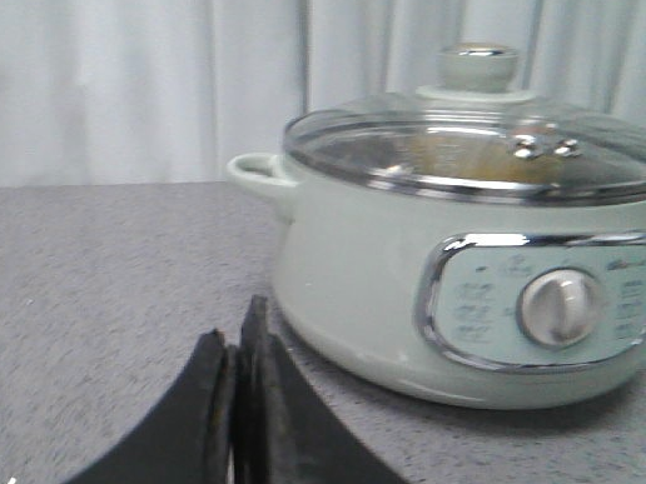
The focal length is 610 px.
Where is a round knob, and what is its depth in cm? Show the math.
Location: (561, 302)
Edge pixels: (518, 308), (601, 308)
Span in pixels = 601 - 518 = 83 px
Real span ~ 4.1 cm
Depth = focal length * real span / span in pixels = 610 * 4.1 / 83 = 30.1 cm
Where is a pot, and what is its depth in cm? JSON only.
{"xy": [461, 264], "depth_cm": 29.9}
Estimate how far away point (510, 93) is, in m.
0.38
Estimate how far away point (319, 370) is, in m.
0.39
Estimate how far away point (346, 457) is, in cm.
7.6
